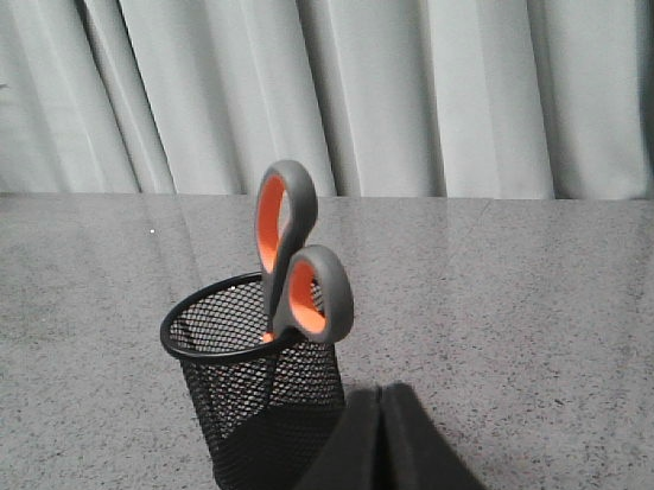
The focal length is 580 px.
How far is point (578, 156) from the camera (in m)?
0.689
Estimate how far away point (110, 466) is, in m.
0.348
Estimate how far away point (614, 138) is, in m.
0.663
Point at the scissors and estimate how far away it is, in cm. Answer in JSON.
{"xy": [291, 266], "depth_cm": 24.4}
